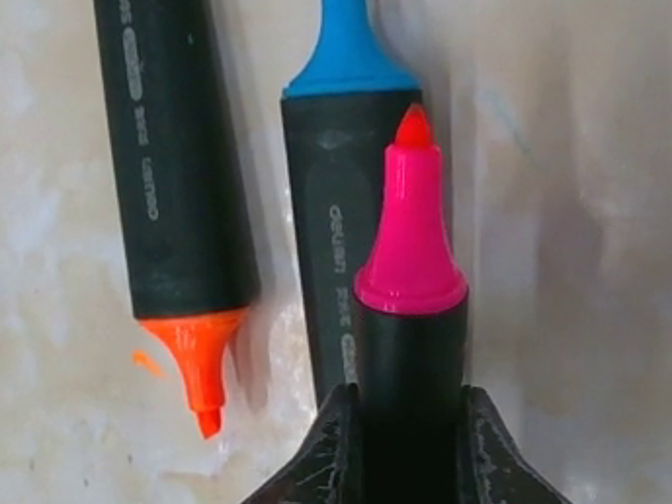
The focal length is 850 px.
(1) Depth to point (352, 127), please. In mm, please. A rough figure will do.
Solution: 150 mm
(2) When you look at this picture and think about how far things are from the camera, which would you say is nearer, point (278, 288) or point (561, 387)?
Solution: point (561, 387)
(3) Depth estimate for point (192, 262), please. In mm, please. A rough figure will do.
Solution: 175 mm
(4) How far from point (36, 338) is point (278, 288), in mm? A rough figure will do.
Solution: 78 mm
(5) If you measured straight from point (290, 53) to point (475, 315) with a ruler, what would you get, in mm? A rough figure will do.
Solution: 64 mm
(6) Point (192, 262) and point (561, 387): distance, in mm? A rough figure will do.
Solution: 77 mm
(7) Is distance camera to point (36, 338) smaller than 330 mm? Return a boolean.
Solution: true
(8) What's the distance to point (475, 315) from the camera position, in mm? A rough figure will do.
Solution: 160 mm
